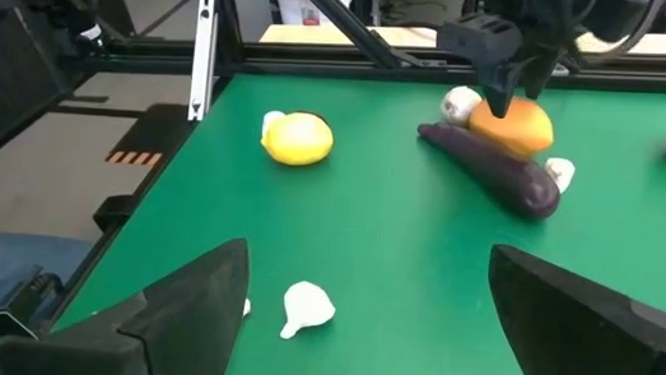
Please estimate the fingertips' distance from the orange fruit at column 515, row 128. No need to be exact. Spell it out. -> thirty-three centimetres
